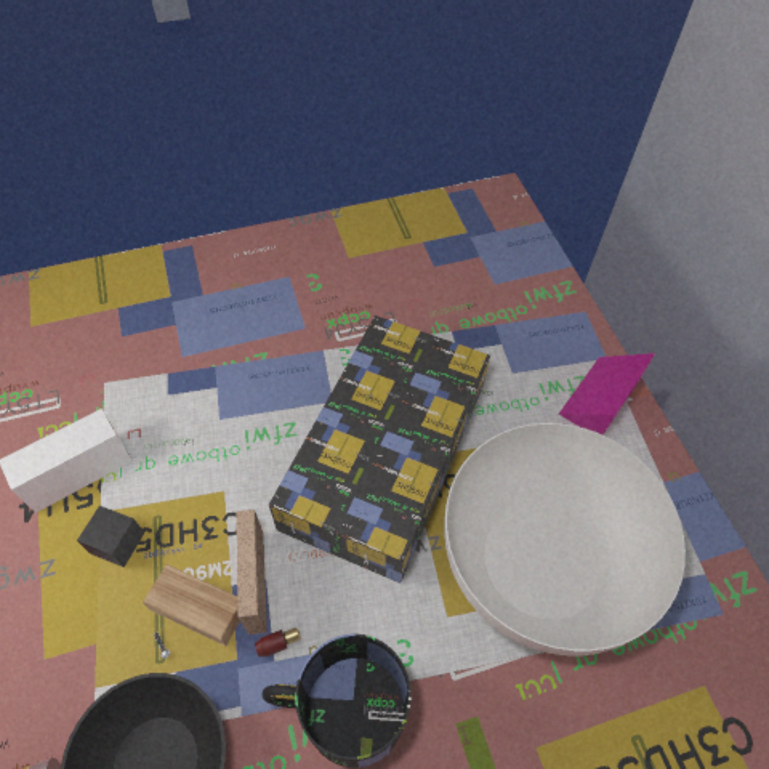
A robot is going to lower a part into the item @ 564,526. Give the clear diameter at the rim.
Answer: 0.200 metres
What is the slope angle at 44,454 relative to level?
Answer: 0 deg
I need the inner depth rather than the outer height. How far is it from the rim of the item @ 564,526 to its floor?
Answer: 0.082 metres
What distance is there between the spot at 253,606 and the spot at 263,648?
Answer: 0.050 metres
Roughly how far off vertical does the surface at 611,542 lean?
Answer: 51 deg
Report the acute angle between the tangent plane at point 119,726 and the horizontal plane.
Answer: 40 deg
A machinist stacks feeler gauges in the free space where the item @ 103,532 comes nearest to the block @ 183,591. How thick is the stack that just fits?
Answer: 0.045 metres
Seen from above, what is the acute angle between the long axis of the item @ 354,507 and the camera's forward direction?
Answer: 22 deg
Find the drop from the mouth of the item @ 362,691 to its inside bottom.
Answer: 0.080 metres
